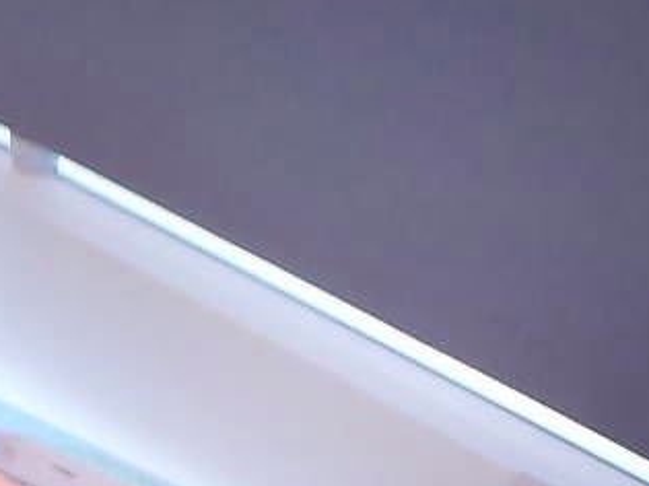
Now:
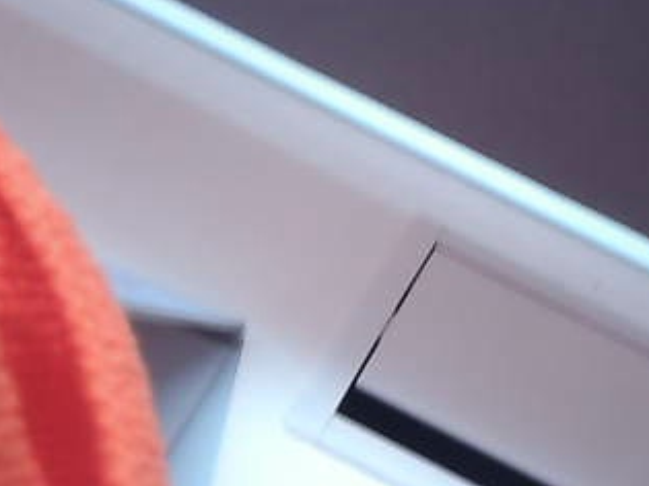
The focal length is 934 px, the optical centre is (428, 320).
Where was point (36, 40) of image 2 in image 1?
[197, 318]
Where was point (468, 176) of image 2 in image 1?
[563, 436]
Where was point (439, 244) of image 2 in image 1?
out of view
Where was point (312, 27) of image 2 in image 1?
[430, 311]
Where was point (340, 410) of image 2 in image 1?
out of view
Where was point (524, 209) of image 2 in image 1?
[614, 467]
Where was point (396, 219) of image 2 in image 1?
[500, 476]
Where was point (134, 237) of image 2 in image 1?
out of view
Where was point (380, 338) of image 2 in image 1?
out of view
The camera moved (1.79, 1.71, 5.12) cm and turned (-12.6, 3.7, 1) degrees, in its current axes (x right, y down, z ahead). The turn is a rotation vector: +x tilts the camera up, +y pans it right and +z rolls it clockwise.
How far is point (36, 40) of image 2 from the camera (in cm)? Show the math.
In image 1: (197, 318)
Lens distortion: small
Without the rotation = (197, 318) rotated by (12.6, -3.7, -1) degrees = (123, 112)
Parallax in x = 123 - 36 = 87 px
Pixels from centre = 123 - 428 = -305 px
Depth = (focal length · move right - pixels from centre · move ahead) / parallax = (934 · 1.79 - (-305) · 5.12) / 87 = (1671.86 - (-1561.6)) / 87 = 3233.46 / 87 = 37.2 cm
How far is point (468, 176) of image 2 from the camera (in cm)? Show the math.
In image 1: (563, 436)
Lens distortion: small
Without the rotation = (563, 436) rotated by (12.6, -3.7, -1) degrees = (502, 228)
Parallax in y = 228 - 176 = 52 px
Pixels from centre = 228 - 320 = -92 px
Depth = (focal length · move down - pixels from centre · move ahead) / parallax = (934 · 1.71 - (-92) · 5.12) / 52 = (1597.14 - (-471.04)) / 52 = 2068.18 / 52 = 39.8 cm
